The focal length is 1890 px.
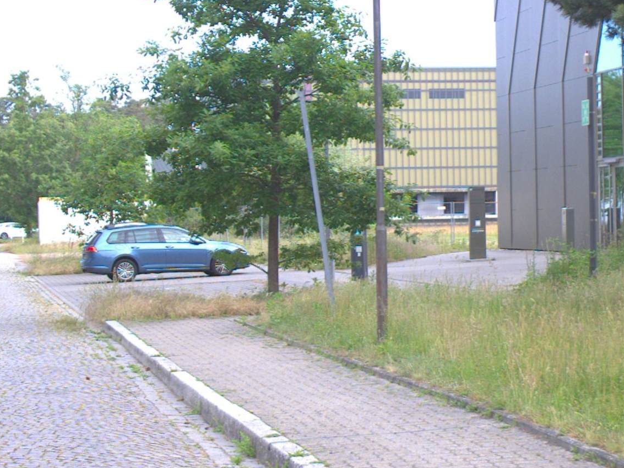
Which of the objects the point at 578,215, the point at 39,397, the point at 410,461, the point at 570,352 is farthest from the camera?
the point at 578,215

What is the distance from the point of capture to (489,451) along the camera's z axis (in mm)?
11681

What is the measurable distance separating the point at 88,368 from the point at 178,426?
19.7 ft

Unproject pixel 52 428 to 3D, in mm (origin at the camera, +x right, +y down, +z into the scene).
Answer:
(-1970, 1466, 14332)

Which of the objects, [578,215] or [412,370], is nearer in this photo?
[412,370]

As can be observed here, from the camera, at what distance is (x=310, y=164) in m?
27.9

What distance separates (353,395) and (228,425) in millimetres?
1145

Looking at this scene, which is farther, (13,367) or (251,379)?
(13,367)

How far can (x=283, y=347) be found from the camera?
2127 cm

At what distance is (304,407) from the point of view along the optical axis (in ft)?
48.4

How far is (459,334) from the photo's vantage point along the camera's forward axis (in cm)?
1766

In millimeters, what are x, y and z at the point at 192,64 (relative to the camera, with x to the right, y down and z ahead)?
(-1754, -2470, 27672)

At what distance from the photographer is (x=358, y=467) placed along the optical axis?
11.3 metres

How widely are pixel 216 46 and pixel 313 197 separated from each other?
2757mm

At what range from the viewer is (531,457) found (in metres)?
11.3

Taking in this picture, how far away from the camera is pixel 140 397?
17.6 metres

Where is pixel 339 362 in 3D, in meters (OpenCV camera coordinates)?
(0.28, 1.28, 18.95)

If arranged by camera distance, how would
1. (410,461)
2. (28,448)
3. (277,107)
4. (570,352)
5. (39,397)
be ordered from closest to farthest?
(410,461) < (28,448) < (570,352) < (39,397) < (277,107)

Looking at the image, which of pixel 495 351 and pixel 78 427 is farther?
pixel 495 351

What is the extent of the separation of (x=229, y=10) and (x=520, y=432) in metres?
17.7

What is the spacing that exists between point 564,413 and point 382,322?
320 inches

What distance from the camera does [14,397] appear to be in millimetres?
17188

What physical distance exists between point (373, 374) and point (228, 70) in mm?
11695
